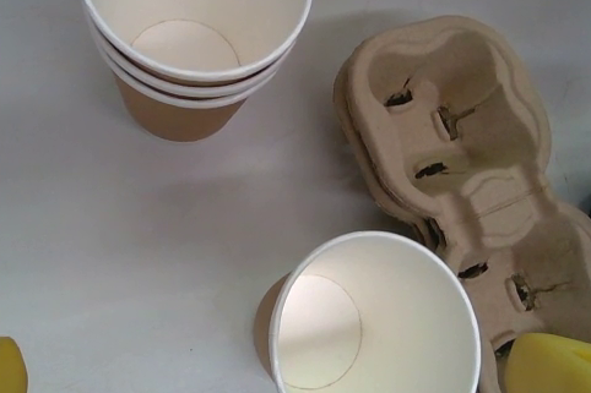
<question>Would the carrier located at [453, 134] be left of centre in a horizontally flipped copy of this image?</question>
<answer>Yes</answer>
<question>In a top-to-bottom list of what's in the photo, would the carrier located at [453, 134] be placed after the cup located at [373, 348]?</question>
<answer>No</answer>
